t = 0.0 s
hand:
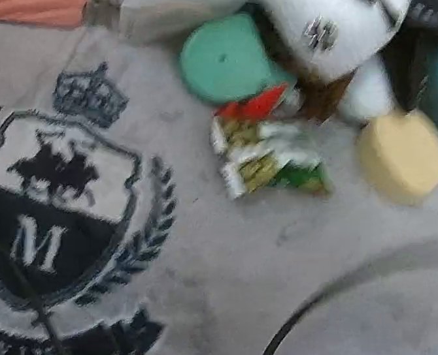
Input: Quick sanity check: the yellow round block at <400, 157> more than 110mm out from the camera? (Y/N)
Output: Y
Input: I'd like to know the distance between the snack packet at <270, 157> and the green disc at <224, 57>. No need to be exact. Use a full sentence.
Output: Between the snack packet at <270, 157> and the green disc at <224, 57>, the distance is 72mm.
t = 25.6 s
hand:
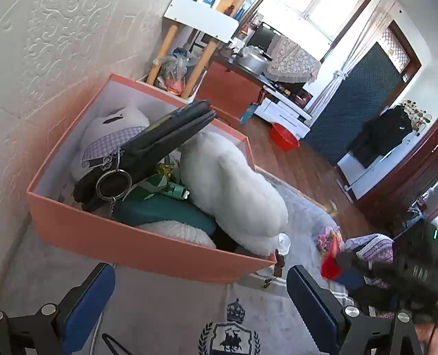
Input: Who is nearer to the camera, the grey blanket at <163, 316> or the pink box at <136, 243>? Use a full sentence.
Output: The nearer to the camera, of the grey blanket at <163, 316> and the pink box at <136, 243>, is the pink box.
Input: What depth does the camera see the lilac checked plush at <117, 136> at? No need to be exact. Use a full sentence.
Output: The lilac checked plush at <117, 136> appears at a camera distance of 282mm.
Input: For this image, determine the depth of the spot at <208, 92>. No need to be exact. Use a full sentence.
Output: The distance between the lens and the spot at <208, 92> is 1436mm.
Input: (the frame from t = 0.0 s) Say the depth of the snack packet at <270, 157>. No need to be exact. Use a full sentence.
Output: The distance from the camera to the snack packet at <270, 157> comes out to 223mm.
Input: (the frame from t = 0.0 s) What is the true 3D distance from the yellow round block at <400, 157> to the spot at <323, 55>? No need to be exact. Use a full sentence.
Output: The spot at <323, 55> lies at a distance from the yellow round block at <400, 157> of about 103mm.
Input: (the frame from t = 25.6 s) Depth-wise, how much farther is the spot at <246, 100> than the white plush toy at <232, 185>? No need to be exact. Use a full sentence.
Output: Depth-wise, the spot at <246, 100> exceeds the white plush toy at <232, 185> by 1232mm.
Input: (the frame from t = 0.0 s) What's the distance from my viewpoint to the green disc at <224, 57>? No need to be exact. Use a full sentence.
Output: The camera is separated from the green disc at <224, 57> by 245mm.
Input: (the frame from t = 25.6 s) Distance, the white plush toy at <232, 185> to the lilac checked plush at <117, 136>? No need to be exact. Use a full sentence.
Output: The straight-line distance between the white plush toy at <232, 185> and the lilac checked plush at <117, 136> is 183mm.
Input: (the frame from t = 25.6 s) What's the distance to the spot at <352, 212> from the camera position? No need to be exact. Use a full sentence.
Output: Relative to the camera, the spot at <352, 212> sits at a depth of 2198mm.
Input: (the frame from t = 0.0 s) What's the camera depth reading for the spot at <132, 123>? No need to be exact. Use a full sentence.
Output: Measured from the camera, the spot at <132, 123> is 226mm away.
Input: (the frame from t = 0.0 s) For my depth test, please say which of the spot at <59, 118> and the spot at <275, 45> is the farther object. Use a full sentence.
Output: Comparing the spot at <59, 118> with the spot at <275, 45>, the object at greater depth is the spot at <275, 45>.
